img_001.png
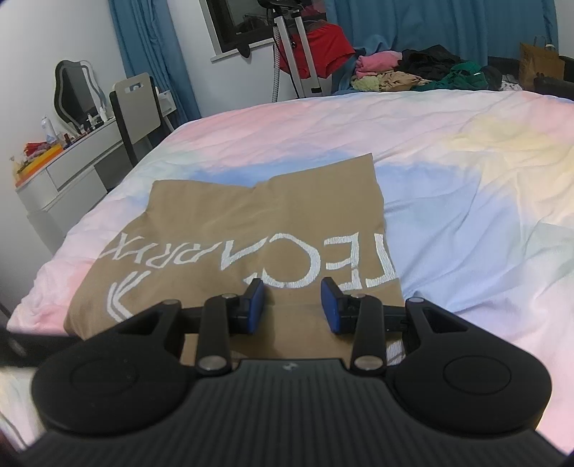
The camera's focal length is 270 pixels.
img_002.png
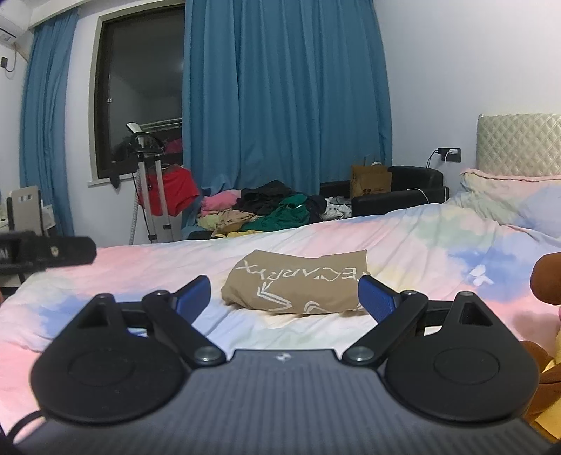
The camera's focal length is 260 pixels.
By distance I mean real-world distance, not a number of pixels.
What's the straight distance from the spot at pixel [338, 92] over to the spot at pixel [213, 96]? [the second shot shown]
About 915 millimetres
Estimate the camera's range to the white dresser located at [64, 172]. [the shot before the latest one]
About 835 millimetres
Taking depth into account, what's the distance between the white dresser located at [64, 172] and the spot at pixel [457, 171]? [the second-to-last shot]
About 1325 millimetres
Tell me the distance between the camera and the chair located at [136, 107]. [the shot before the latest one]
About 1124 millimetres
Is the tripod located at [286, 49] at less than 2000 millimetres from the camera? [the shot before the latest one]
Yes
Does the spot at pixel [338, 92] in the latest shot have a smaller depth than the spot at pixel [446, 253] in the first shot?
No
